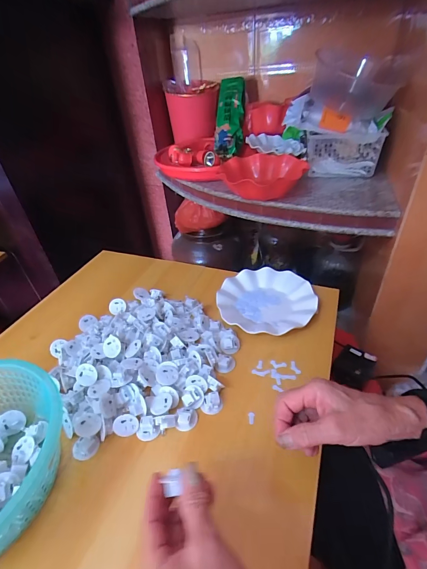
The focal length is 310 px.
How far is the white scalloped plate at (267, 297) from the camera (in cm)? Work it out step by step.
Edge pixels: (216, 297), (318, 305)
Physical span: about 19.9 cm
Span in the image = sqrt((318 - 216)^2 + (305 - 297)^2) = 102 px
Distance = focal length * physical span / span in the image = 310 * 19.9 / 102 = 60.5 cm
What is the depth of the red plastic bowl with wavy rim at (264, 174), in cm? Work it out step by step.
Edge pixels: (220, 168), (308, 167)
Physical span: about 23.4 cm
Span in the image = sqrt((308 - 220)^2 + (168 - 167)^2) = 88 px
Distance = focal length * physical span / span in the image = 310 * 23.4 / 88 = 82.4 cm
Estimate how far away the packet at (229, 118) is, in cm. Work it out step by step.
Edge pixels: (231, 77), (227, 159)
Physical span: about 27.2 cm
Span in the image = sqrt((231 - 227)^2 + (159 - 77)^2) = 82 px
Distance = focal length * physical span / span in the image = 310 * 27.2 / 82 = 102.8 cm
